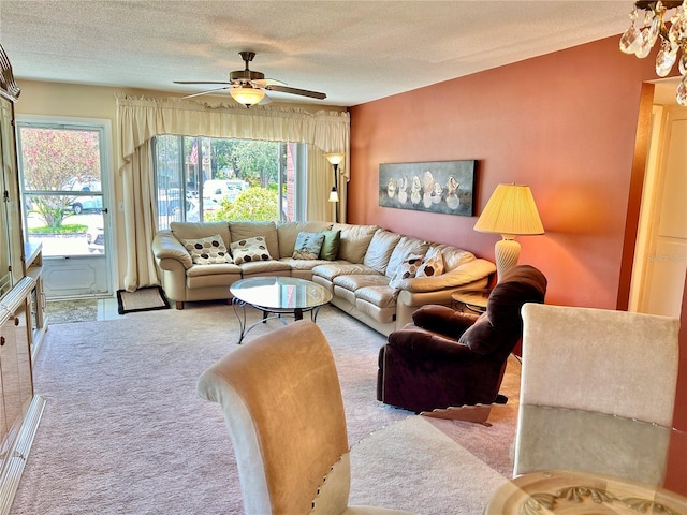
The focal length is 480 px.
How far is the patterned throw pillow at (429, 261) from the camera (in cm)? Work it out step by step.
Edges: (430, 247), (430, 276)
Physical span: about 26.2 cm
Span in pixels = 276 - 247 = 29 px
Depth = focal length * physical span / span in pixels = 480 * 26.2 / 29 = 433.7 cm
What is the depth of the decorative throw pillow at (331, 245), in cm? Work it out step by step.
Edges: (332, 229), (329, 260)
Physical span: about 37.9 cm
Span in pixels = sqrt((332 - 329)^2 + (260 - 229)^2) = 31 px
Depth = focal length * physical span / span in pixels = 480 * 37.9 / 31 = 586.8 cm
